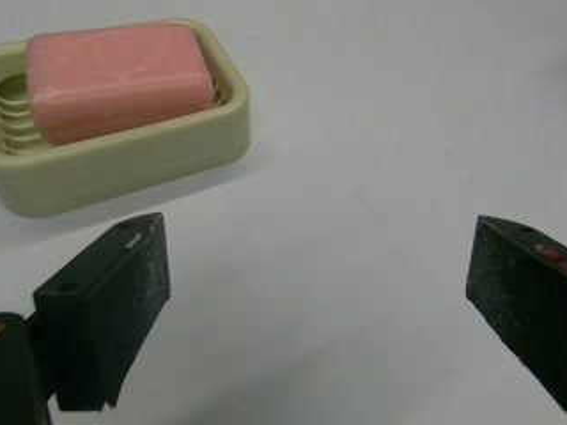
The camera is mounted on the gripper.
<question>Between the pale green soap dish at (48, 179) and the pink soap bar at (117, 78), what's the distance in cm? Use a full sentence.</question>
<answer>The 3D distance between the pale green soap dish at (48, 179) and the pink soap bar at (117, 78) comes to 5.1 centimetres.</answer>
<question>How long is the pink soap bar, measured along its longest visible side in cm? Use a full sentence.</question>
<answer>Measured along its longest side, the pink soap bar is about 7.3 centimetres.</answer>
